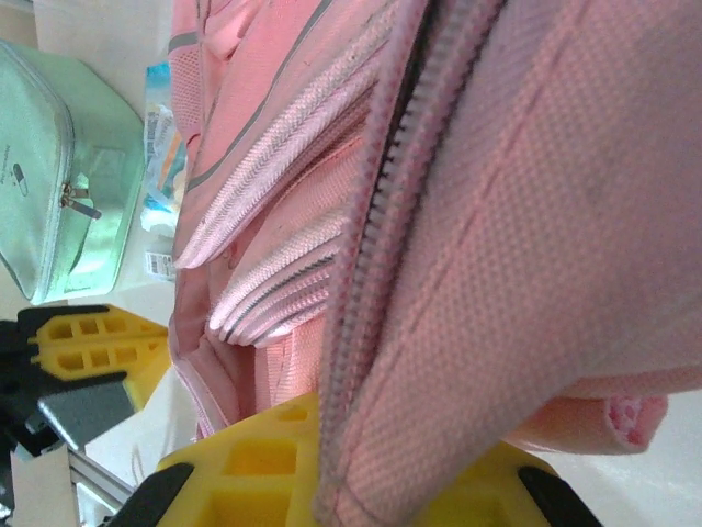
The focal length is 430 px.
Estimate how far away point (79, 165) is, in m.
0.428
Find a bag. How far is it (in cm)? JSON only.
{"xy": [71, 147], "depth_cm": 41.7}
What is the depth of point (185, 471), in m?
0.062
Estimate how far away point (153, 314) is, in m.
0.517
